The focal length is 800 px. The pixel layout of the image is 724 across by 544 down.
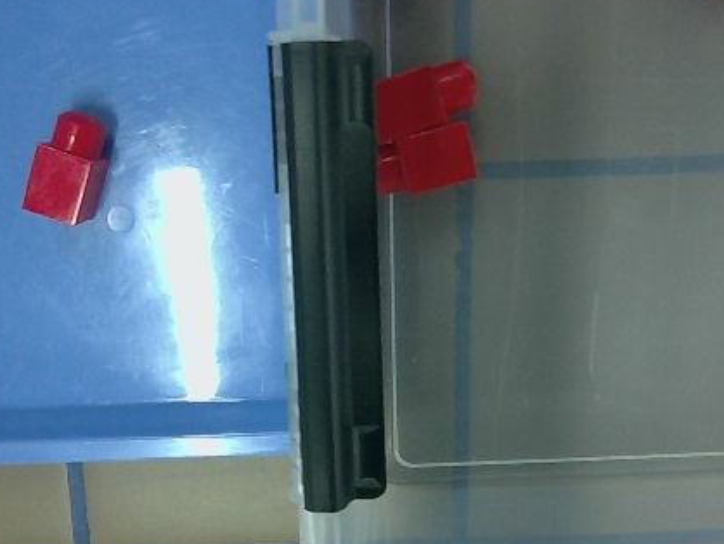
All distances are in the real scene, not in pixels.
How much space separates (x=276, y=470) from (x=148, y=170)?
19.0 cm

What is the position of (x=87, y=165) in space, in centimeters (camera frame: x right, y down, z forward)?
(-14.1, -5.5, 41.1)

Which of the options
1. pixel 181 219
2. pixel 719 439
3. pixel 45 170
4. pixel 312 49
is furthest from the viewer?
pixel 719 439

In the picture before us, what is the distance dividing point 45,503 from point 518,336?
0.299 meters

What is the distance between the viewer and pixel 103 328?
1.499 feet

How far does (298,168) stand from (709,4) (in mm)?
278

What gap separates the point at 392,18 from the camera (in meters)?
0.424

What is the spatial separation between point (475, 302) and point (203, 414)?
16.8 centimetres

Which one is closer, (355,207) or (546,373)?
(355,207)

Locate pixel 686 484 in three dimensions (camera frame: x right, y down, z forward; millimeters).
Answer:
(194, 127, 482)

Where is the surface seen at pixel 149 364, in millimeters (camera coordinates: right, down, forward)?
(-123, 54, 461)

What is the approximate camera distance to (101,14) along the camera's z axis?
424 millimetres

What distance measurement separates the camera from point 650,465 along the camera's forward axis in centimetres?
47.8

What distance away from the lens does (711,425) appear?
18.68 inches

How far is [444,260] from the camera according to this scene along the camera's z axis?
451 millimetres

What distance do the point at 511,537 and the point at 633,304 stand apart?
15.8 centimetres

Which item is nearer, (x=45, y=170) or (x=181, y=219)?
(x=45, y=170)

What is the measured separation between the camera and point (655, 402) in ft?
1.545

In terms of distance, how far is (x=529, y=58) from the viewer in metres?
0.431

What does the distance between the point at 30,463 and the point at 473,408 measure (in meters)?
0.254

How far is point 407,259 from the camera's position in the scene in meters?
0.450

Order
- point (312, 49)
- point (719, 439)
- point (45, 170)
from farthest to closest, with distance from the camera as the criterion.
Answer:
1. point (719, 439)
2. point (45, 170)
3. point (312, 49)

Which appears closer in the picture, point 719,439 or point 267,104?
point 267,104
